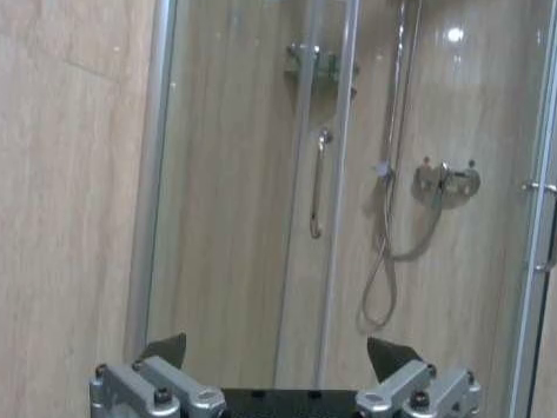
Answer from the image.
Question: depth from camera for pixel (x=5, y=75)
A. 287 millimeters
B. 596 millimeters
Answer: B. 596 millimeters

Question: depth from camera for pixel (x=73, y=139)
A. 1135 millimeters
B. 708 millimeters
Answer: B. 708 millimeters

Question: depth from camera for pixel (x=55, y=127)
A. 211 millimeters
B. 377 millimeters
C. 118 millimeters
D. 676 millimeters
Answer: D. 676 millimeters

Question: depth from camera for pixel (x=196, y=349)
A. 1509 millimeters
B. 789 millimeters
Answer: B. 789 millimeters

Question: depth from camera for pixel (x=67, y=224)
A. 712 millimeters
B. 153 millimeters
C. 1536 millimeters
D. 330 millimeters
Answer: A. 712 millimeters

Question: depth from camera for pixel (x=47, y=343)
A. 698 millimeters
B. 1416 millimeters
Answer: A. 698 millimeters

Question: I want to know how far pixel (x=26, y=55) is from the camera.
A. 622 millimeters
B. 420 millimeters
Answer: A. 622 millimeters

Question: Estimate how far pixel (x=5, y=75) lies from pixel (x=55, y=127) in the physical scene.
A. 12 millimeters
B. 102 millimeters
C. 25 millimeters
D. 50 millimeters
Answer: B. 102 millimeters

